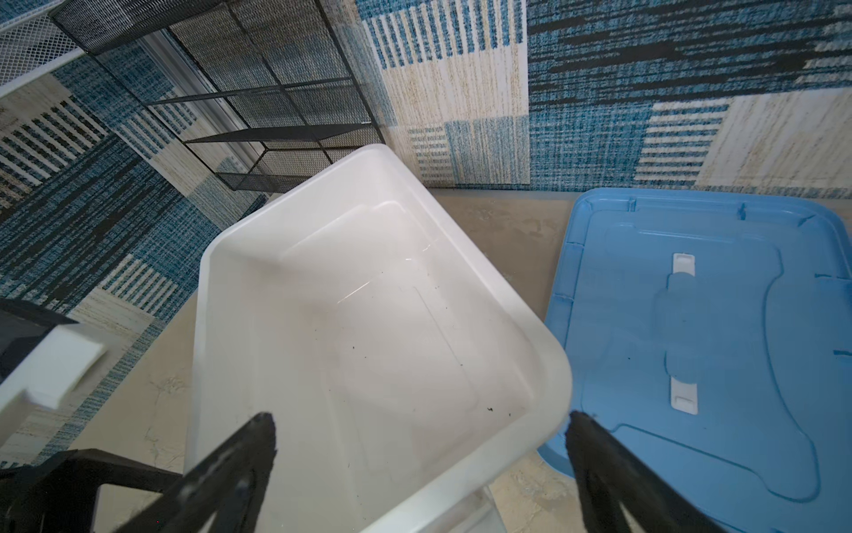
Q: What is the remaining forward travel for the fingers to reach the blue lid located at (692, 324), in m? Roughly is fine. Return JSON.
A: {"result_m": 0.18}
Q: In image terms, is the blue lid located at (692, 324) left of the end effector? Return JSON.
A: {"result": false}
